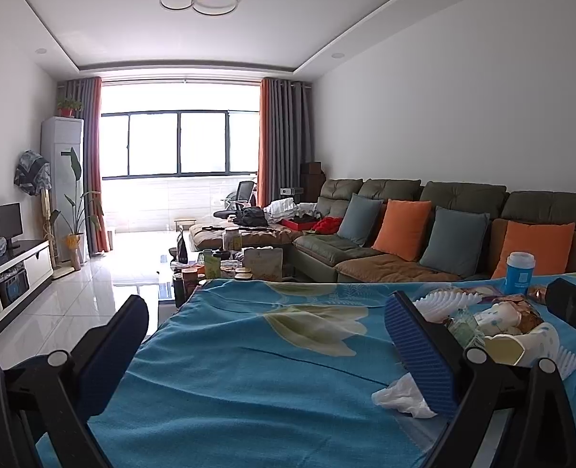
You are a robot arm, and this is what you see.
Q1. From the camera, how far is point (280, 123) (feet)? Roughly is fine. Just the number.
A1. 13

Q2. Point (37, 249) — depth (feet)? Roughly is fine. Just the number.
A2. 6

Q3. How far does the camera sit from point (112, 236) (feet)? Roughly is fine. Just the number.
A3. 12

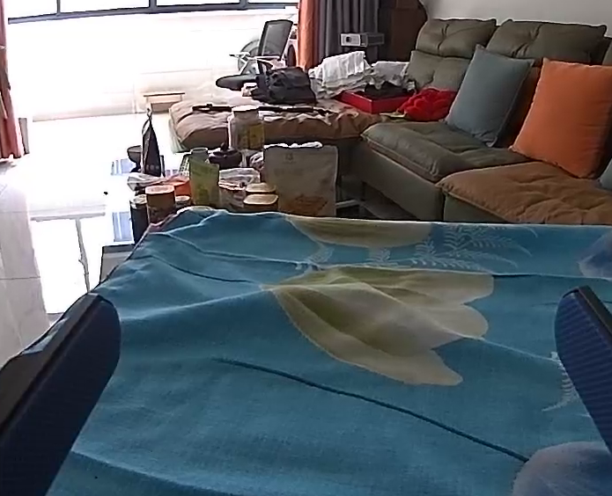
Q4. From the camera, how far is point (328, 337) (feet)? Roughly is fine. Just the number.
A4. 1

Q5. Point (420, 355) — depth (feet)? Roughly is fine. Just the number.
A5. 1

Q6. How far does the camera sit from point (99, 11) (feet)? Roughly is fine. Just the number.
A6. 14

